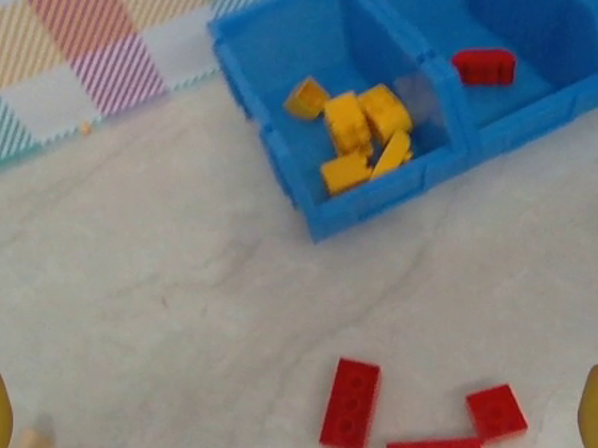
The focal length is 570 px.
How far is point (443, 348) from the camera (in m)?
0.45
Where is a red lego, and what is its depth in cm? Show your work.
Position in the image: (349, 412)
Endpoints: (330, 401), (372, 411)
Span in pixels = sqrt((372 - 330)**2 + (411 - 401)**2) = 43 px
Actual span ~ 3.1 cm
Distance = focal length * actual span / span in pixels = 570 * 3.1 / 43 = 41.1 cm
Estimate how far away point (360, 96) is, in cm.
57.1
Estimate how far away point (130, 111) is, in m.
0.71
